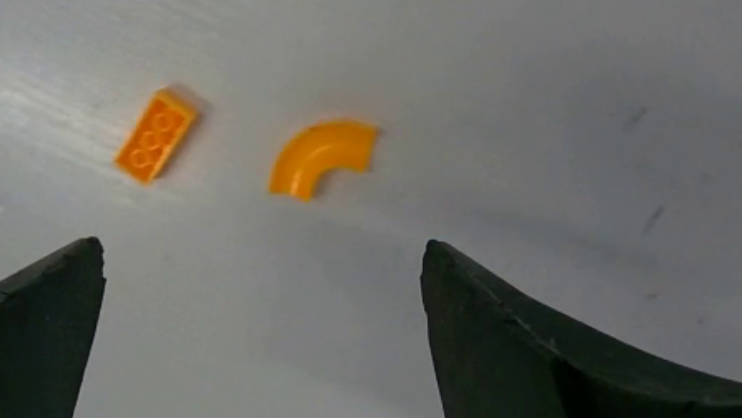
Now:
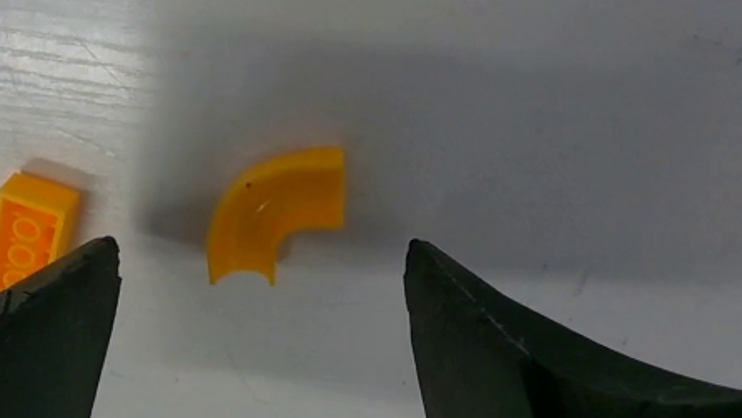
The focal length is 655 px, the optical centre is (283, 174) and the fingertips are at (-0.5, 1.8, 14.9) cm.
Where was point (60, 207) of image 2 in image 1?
[189, 114]
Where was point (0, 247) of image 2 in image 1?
[138, 131]
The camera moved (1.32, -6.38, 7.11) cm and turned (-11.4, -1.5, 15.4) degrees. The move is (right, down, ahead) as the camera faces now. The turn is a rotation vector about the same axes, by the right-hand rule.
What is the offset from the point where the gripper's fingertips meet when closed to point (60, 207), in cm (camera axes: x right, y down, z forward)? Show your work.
In image 1: (189, 114)
Lens distortion: small
Without the rotation = (189, 114) rotated by (11.4, 1.5, -15.4) degrees = (173, 7)
Shift in y = 7 - 207 = -200 px
Pixels from centre = 7 - 174 = -167 px
Depth = (focal length × move down - pixels from centre × move ahead) / shift = (655 × (-6.38) - (-167) × 7.11) / (-200) = (-4178.9 - (-1187.37)) / (-200) = -2991.53 / (-200) = 15.0 cm
Right of the camera = (x - centre x) × depth / focal length = (60 - 283) × 15.0 / 655 = -5.1 cm
Down from the camera = (y - centre y) × depth / focal length = (207 - 174) × 15.0 / 655 = 0.8 cm
Offset = (right, down, depth) - fingertips = (-5.1, 0.8, 15.0) - (-0.5, 1.8, 14.9) = (-4.6, -1.0, 0.1) cm
Would closing now pinch that exact spot? maybe
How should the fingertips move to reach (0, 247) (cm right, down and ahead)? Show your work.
In image 1: (138, 131)
Lens distortion: small
Without the rotation = (138, 131) rotated by (11.4, 1.5, -15.4) degrees = (128, 38)
Shift in y = 38 - 247 = -209 px
Pixels from centre = 38 - 174 = -136 px
Depth = (focal length × move down - pixels from centre × move ahead) / shift = (655 × (-6.38) - (-136) × 7.11) / (-209) = (-4178.9 - (-966.96)) / (-209) = -3211.94 / (-209) = 15.4 cm
Right of the camera = (x - centre x) × depth / focal length = (0 - 283) × 15.4 / 655 = -6.7 cm
Down from the camera = (y - centre y) × depth / focal length = (247 - 174) × 15.4 / 655 = 1.7 cm
Offset = (right, down, depth) - fingertips = (-6.7, 1.7, 15.4) - (-0.5, 1.8, 14.9) = (-6.2, -0.1, 0.5) cm
Would closing now pinch that exact spot? no
